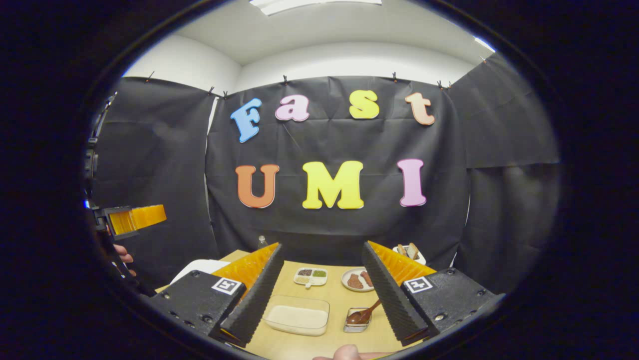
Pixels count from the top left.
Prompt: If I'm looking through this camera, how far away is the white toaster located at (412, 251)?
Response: Its depth is about 58.5 centimeters.

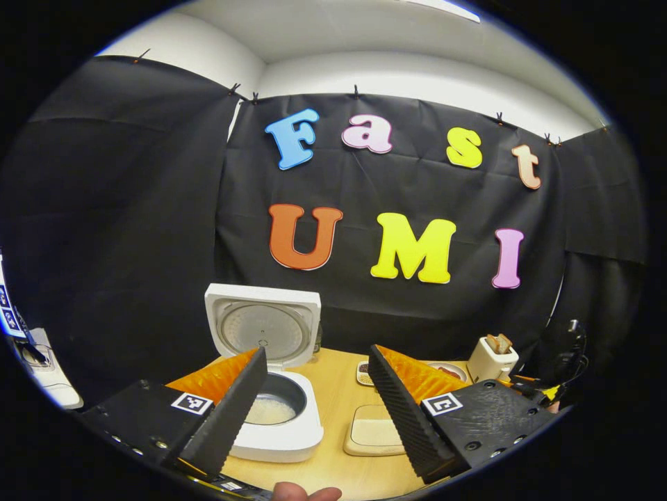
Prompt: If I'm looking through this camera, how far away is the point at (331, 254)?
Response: Its depth is about 87.6 centimeters.

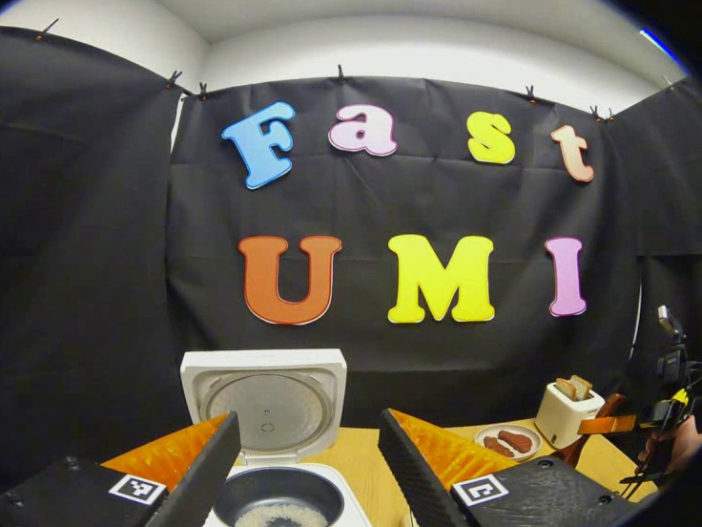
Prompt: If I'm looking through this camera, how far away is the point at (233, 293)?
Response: Its depth is about 86.8 centimeters.

